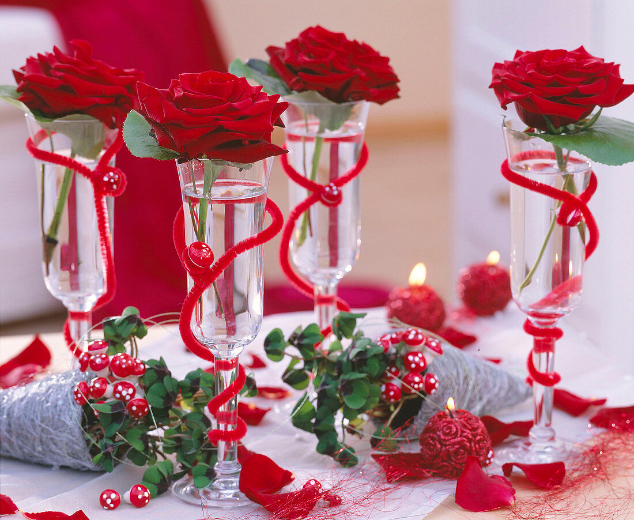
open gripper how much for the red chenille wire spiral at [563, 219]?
72 millimeters.
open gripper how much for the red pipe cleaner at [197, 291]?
68 millimeters.
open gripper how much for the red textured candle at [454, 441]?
42 millimeters.
